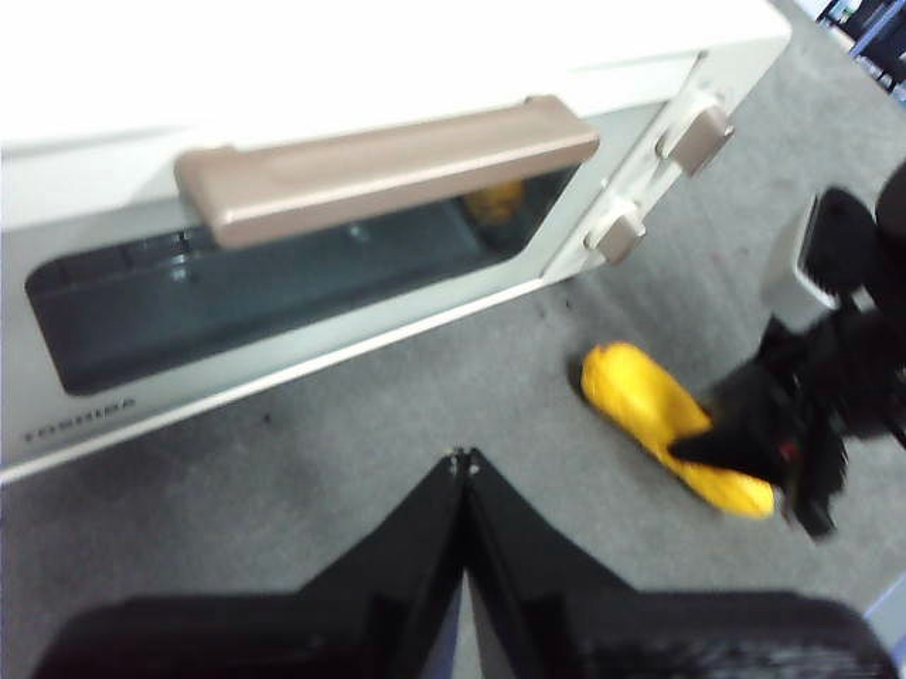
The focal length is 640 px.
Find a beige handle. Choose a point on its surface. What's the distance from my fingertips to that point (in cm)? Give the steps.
Where the fingertips would meet: at (468, 494), depth ≈ 12.3 cm
Beige handle: at (256, 197), depth ≈ 16.4 cm
Forward = object depth − fingertip depth = 16.4 − 12.3 = 4.1 cm
Right of the fingertips ≈ -5.4 cm
Down from the fingertips ≈ -6.6 cm
Distance = √(forward² + right² + down²) = √(4.1² + (-5.4)² + (-6.6)²) = 9.5 cm
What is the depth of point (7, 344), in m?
0.193
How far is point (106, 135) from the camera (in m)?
0.152
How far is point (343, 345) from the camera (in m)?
0.329
